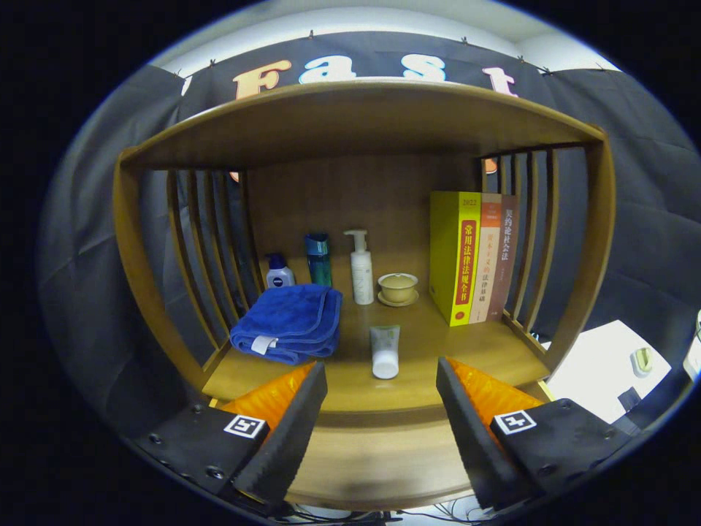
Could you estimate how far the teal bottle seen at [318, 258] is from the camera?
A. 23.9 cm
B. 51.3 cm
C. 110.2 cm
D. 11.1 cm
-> B.
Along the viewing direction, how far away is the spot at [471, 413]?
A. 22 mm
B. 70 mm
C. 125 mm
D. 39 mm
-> B.
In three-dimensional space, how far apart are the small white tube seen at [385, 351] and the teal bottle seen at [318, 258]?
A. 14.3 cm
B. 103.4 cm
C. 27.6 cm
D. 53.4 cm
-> C.
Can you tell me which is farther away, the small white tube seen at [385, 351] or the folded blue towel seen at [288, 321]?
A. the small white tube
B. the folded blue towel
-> B.
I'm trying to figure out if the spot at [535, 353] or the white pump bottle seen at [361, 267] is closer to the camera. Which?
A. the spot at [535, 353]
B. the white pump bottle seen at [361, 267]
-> A.
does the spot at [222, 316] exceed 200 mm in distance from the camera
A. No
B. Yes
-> B.
